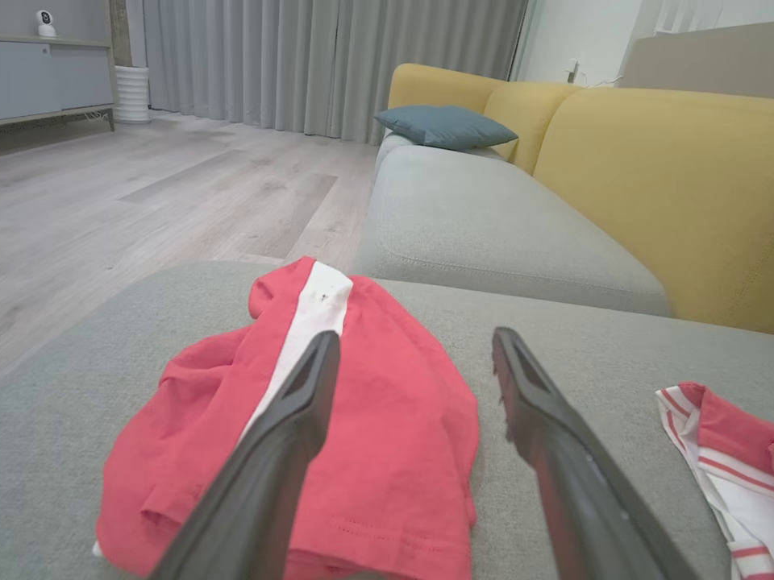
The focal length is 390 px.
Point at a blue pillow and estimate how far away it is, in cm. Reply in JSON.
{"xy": [451, 127], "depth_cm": 162.4}
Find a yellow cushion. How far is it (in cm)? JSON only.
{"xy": [759, 194], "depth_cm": 59.9}
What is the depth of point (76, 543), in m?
0.178
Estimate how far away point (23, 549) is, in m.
0.172
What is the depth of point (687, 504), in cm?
24.0
